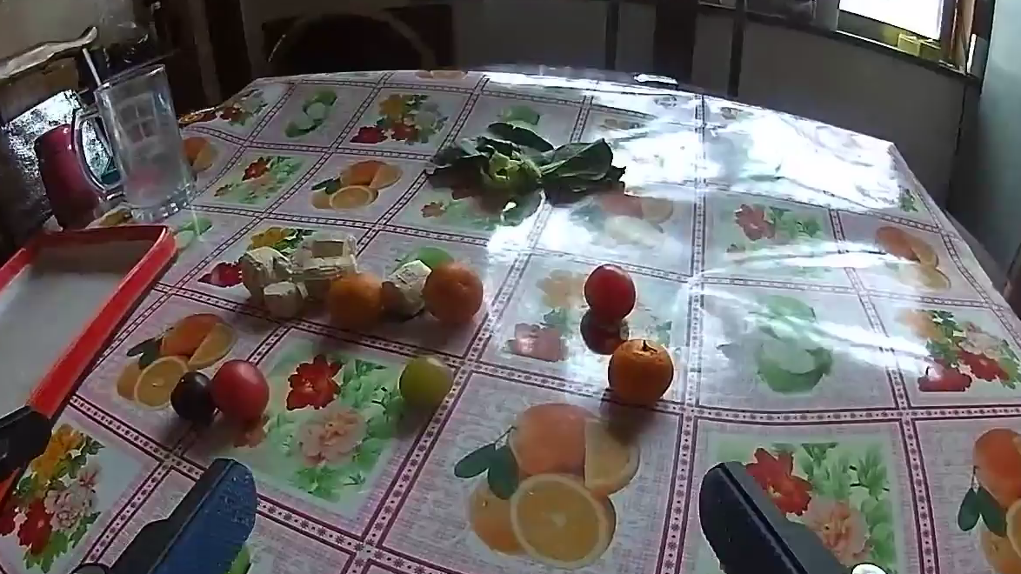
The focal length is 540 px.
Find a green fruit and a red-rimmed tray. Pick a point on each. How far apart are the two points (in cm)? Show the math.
Green fruit: pixel (424, 379), depth ≈ 26.7 cm
Red-rimmed tray: pixel (37, 324), depth ≈ 34.4 cm
Gap across the image ≈ 34.8 cm
Depth gap = 34.4 − 26.7 = 7.7 cm
Straight-line distance = √(gap across the image² + depth gap²) = √(34.8² + 7.7²) = 35.6 cm
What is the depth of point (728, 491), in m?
0.092
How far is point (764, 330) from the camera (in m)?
0.296
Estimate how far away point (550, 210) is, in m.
0.429
